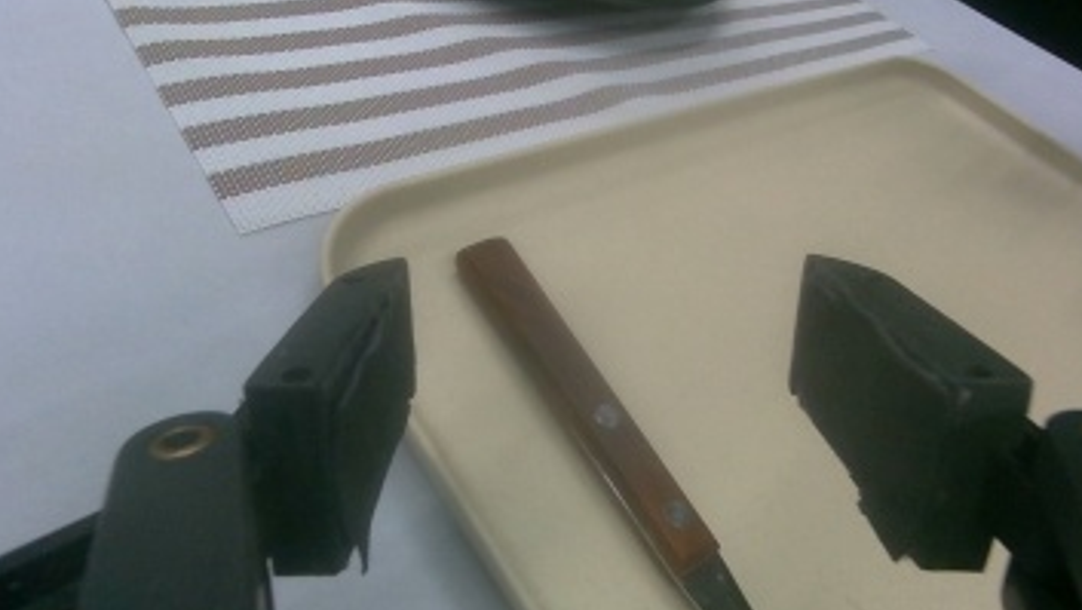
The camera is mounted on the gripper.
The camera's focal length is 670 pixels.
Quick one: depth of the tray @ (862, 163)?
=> 30.1 centimetres
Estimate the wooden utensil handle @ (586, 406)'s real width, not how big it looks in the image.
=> 1.5 centimetres
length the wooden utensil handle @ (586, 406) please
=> 9.8 centimetres
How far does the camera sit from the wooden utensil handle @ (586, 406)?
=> 16.5 centimetres
